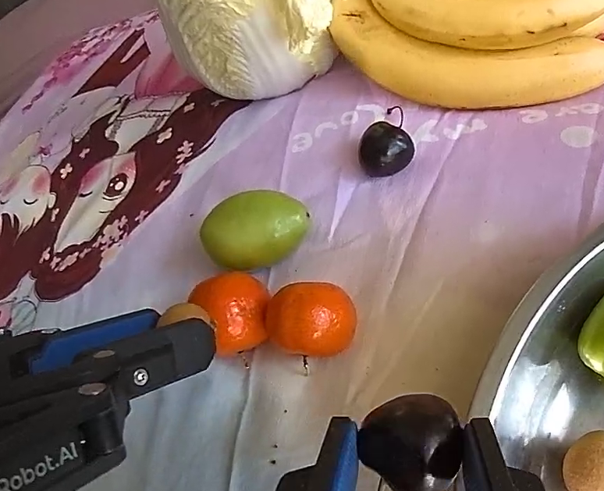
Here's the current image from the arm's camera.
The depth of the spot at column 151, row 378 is 0.140 m.
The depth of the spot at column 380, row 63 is 0.257 m.
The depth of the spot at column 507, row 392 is 0.139 m.
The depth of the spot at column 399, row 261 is 0.213 m.
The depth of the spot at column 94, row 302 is 0.283 m.
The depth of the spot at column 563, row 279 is 0.148 m.
